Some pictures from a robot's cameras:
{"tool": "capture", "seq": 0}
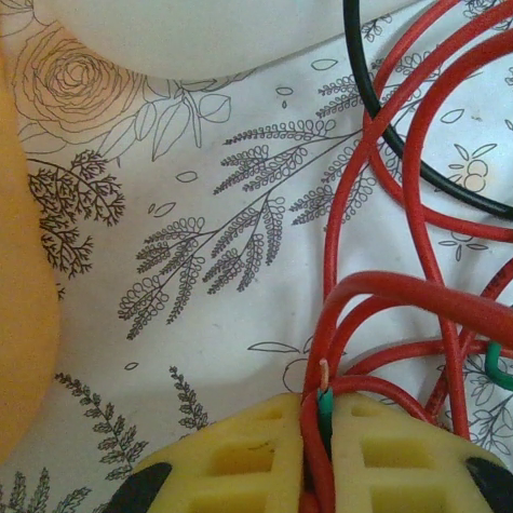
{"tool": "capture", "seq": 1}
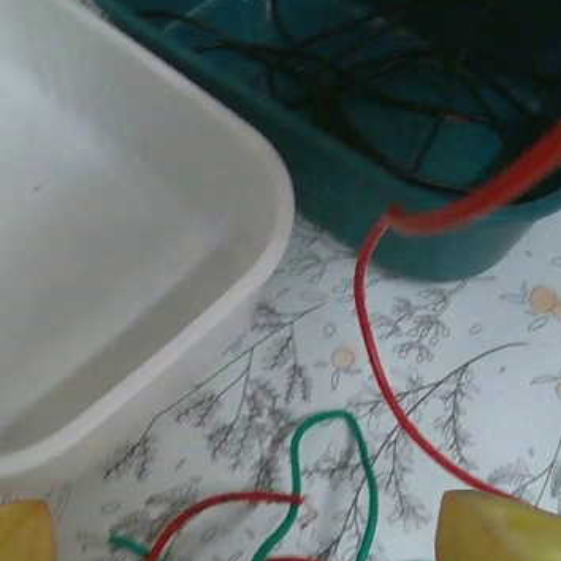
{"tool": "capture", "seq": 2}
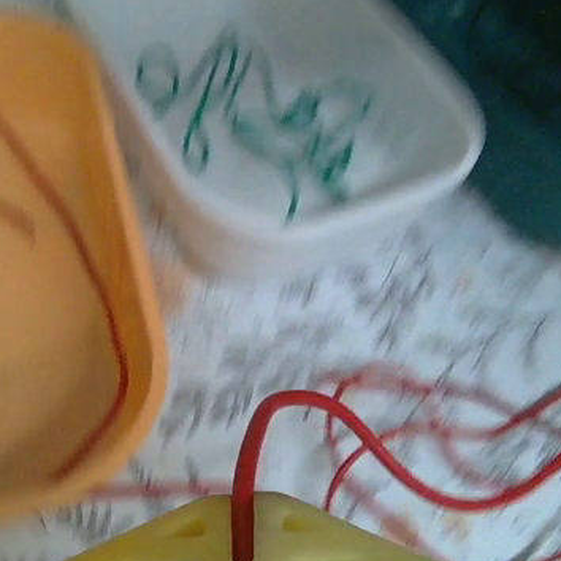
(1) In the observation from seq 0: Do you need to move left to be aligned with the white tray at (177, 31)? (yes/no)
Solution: Yes.
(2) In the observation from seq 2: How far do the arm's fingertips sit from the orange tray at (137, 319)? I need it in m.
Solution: The orange tray at (137, 319) is 0.155 m away.
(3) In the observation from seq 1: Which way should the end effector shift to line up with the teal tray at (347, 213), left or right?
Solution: The teal tray at (347, 213)? right.
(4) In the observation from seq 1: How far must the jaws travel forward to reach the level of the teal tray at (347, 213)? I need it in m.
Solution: About 0.171 m along the axis.
